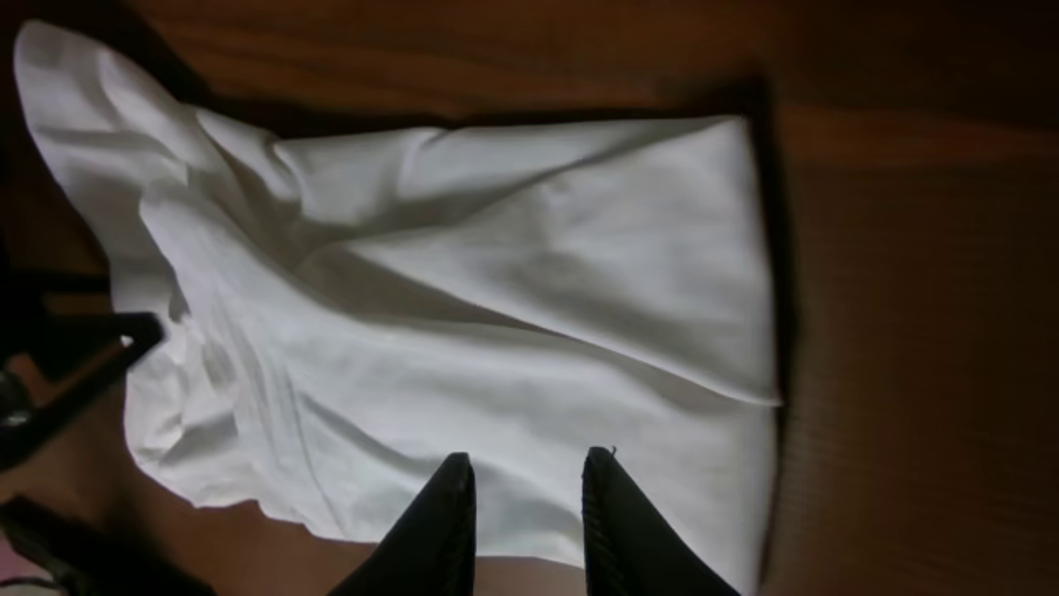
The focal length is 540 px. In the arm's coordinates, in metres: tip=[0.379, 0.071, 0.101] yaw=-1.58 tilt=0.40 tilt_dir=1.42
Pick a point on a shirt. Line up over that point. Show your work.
Shirt: pixel (495, 283)
Spot straight below the gripper: (638, 302)
Error right in the picture: about -0.050 m
Error up in the picture: about 0.002 m
Picture right, in the arm's axes = (cos(yaw), sin(yaw)) = (cos(-1.58), sin(-1.58)) = (-0.009, -1.000)
Picture up, in the arm's axes = (-sin(yaw), cos(yaw)) = (1.000, -0.009)
Move = error right * picture right + error up * picture up = -0.050 * (-0.009, -1.000) + 0.002 * (1.000, -0.009) = (0.002, 0.050) m
New position = tip + move = (0.379, 0.071) + (0.002, 0.050) = (0.381, 0.121) m
Distance to move = sqrt(0.002^2 + 0.050^2) = 0.050 m
Lined up to begin with (within 0.02 m)? 0.050 >= 0.02, so no
